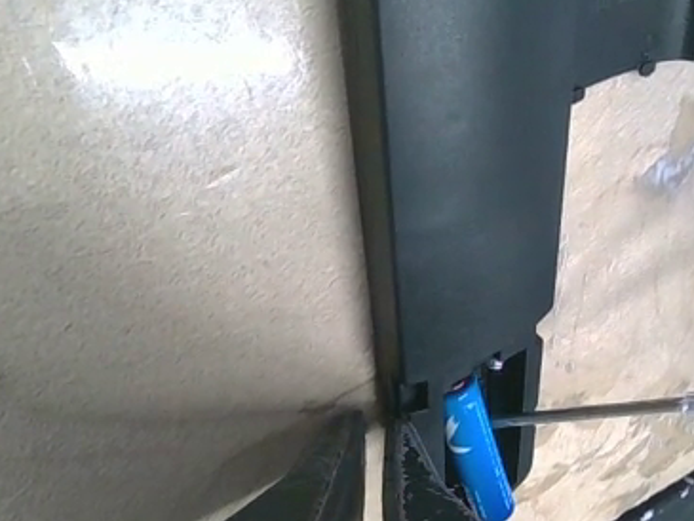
### By how much, and which way, is the bright blue battery @ (470,436) off to the side of the gripper in centimetres?
2 cm to the right.

